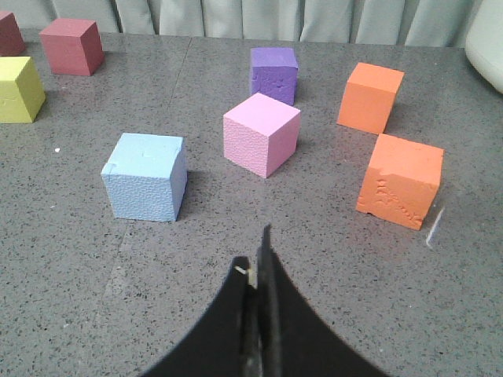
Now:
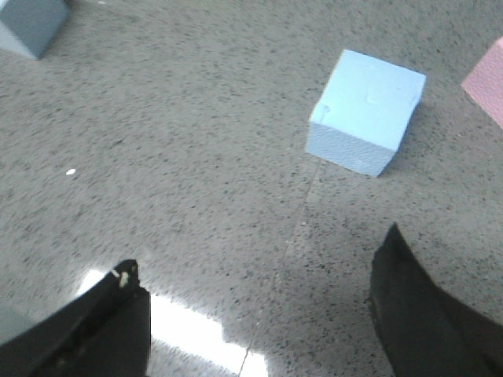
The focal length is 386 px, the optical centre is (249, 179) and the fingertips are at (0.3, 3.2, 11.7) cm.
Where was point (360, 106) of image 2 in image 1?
[139, 159]
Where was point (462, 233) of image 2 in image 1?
[247, 240]
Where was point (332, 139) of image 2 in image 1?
[124, 187]
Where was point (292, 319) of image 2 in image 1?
[115, 345]
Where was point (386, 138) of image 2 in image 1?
[160, 172]
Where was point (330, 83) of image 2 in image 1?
[115, 151]
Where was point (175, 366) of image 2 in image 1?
out of view
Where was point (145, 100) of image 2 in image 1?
out of view
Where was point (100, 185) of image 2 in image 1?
out of view
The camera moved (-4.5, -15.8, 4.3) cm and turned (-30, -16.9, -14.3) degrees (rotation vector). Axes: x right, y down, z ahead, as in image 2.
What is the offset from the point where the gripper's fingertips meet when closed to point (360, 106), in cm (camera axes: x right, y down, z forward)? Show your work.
Same point in image 1: (139, 159)
Lens distortion: small
With the camera's turn undone = (139, 159) rotated by (30, 16.9, 14.3) degrees = (286, -83)
Disparity in y = -83 - 106 = -189 px
Pixels from centre = -83 - 179 = -262 px
Depth = (focal length * move down - pixels from centre * move ahead) / disparity = (386 * (-15.8) - (-262) * 4.3) / (-189) = (-6098.8 - (-1126.6)) / (-189) = -4972.2 / (-189) = 26.3 cm
Right of the camera = (x - centre x) * depth / focal length = (360 - 249) * 26.3 / 386 = 7.6 cm
Down from the camera = (y - centre y) * depth / focal length = (106 - 179) * 26.3 / 386 = -5.0 cm
From the fingertips = (right, down, depth) - fingertips = (7.6, -5.0, 26.3) - (0.3, 3.2, 11.7) = (7.3, -8.2, 14.6) cm
If I closed now, would that point be between the fingertips? no
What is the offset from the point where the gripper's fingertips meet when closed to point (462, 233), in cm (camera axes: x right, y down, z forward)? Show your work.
Same point in image 1: (247, 240)
Lens distortion: small
With the camera's turn undone = (247, 240) rotated by (30, 16.9, 14.3) degrees = (380, 43)
Disparity in y = 43 - 233 = -190 px
Pixels from centre = 43 - 179 = -136 px
Depth = (focal length * move down - pixels from centre * move ahead) / disparity = (386 * (-15.8) - (-136) * 4.3) / (-190) = (-6098.8 - (-584.8)) / (-190) = -5514 / (-190) = 29.0 cm
Right of the camera ≈ 15.8 cm
Down from the camera ≈ 4.0 cm
From the fingertips = (right, down, depth) - fingertips = (15.8, 4.0, 29.0) - (0.3, 3.2, 11.7) = (15.5, 0.8, 17.3) cm
If I closed now, would that point be between the fingertips? no
